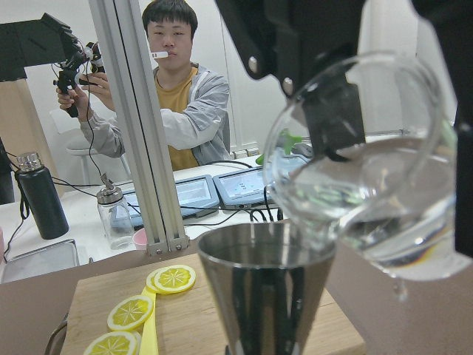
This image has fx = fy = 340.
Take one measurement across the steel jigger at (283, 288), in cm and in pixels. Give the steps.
Real span ≈ 3.9 cm
Opposite edges: (210, 288), (324, 288)
Apparent span = 324 - 210 = 114 px
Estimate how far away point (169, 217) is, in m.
0.556
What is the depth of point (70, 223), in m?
0.973
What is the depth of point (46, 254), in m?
0.760
